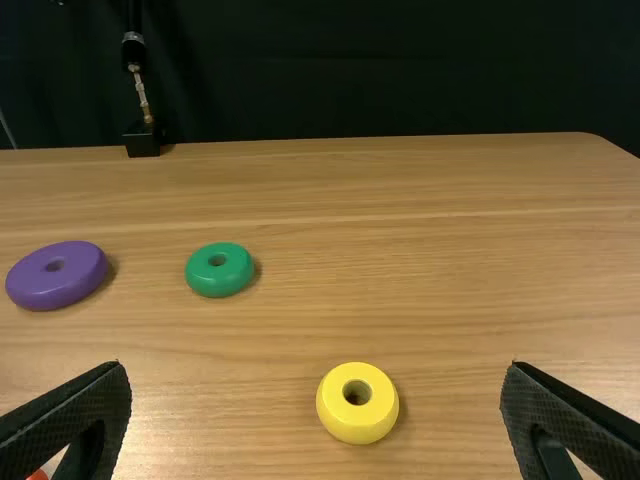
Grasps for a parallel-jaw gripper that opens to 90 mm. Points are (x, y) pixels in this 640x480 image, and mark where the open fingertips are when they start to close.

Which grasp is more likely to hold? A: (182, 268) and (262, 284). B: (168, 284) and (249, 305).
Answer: A

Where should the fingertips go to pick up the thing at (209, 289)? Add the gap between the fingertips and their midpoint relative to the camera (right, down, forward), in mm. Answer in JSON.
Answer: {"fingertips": [[175, 285], [265, 266]], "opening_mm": 78, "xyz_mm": [-80, 30, 338]}

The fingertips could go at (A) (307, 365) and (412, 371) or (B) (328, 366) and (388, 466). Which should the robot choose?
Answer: B

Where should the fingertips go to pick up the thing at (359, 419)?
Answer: [[300, 403], [414, 418]]

